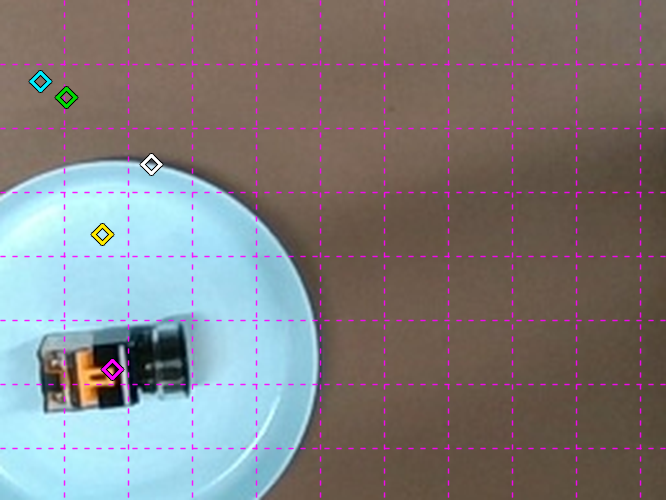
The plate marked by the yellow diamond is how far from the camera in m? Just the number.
0.454
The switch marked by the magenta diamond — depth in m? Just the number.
0.435
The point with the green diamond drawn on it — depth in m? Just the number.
0.452
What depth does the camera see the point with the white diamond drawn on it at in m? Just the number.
0.462
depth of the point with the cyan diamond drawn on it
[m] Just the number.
0.449
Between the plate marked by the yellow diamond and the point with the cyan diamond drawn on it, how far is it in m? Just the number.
0.077
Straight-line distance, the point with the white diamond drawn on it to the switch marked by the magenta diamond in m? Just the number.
0.097
